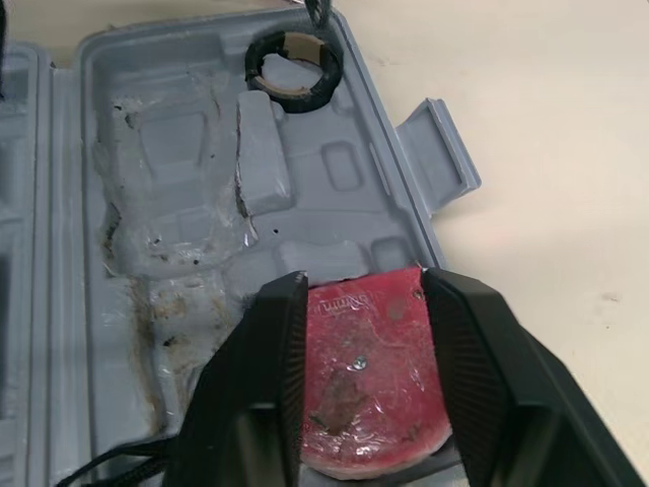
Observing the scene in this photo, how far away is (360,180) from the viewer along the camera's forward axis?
17.9 centimetres

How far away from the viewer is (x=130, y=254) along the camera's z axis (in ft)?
0.516

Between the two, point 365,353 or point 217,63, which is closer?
point 365,353

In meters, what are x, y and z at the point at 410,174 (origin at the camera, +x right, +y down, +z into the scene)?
(0.034, -0.029, 0.162)

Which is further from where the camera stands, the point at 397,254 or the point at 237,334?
the point at 397,254

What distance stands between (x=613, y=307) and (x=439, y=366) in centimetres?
13.3

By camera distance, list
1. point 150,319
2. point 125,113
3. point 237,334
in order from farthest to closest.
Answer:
point 125,113 → point 150,319 → point 237,334

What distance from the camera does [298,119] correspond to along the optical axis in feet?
0.621

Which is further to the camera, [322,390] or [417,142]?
[417,142]

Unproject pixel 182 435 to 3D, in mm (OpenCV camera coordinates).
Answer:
(-21, 27, 57)

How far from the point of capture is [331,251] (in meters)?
0.155

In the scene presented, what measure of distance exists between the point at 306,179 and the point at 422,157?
51 millimetres

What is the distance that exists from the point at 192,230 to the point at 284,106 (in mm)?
71

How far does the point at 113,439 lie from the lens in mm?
121

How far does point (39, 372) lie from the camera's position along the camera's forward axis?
127mm

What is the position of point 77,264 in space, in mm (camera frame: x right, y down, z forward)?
(-88, 7, 141)

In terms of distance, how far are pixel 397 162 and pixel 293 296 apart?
102mm

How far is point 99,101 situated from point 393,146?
129mm

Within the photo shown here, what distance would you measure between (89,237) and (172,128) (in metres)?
0.067

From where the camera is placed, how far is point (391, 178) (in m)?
0.166

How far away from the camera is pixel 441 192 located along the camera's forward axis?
0.156m

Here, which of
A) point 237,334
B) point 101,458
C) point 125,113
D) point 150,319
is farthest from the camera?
point 125,113

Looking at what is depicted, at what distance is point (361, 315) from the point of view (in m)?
0.133
